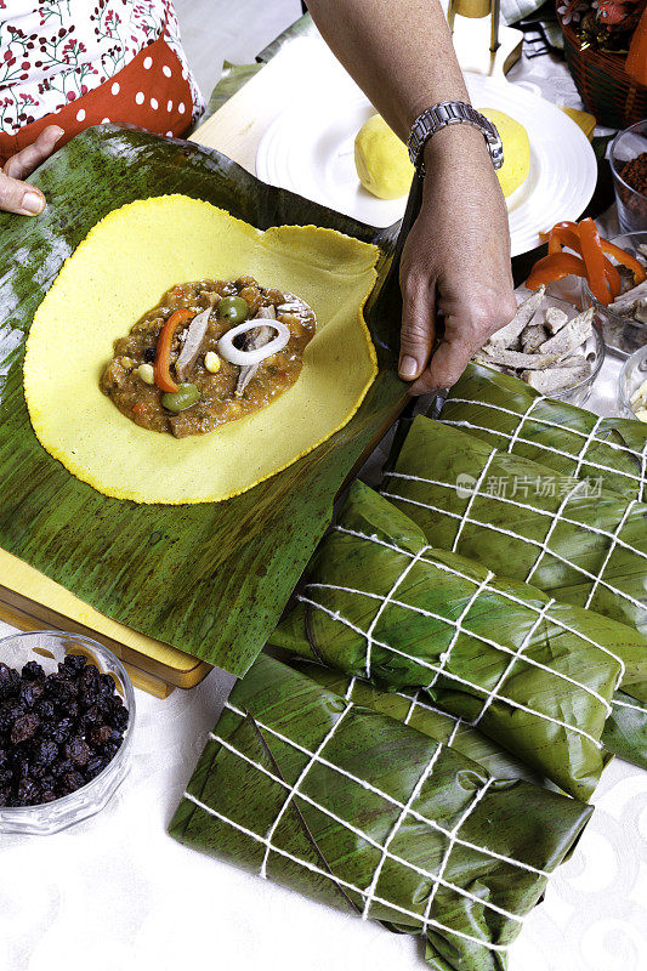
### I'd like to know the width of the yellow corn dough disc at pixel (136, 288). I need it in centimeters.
About 23.2 cm

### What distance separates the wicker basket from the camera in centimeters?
About 108.7 cm

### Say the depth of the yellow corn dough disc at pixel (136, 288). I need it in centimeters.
About 103.5 cm

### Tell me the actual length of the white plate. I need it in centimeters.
About 28.1 cm

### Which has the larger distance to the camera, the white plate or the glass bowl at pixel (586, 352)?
The white plate

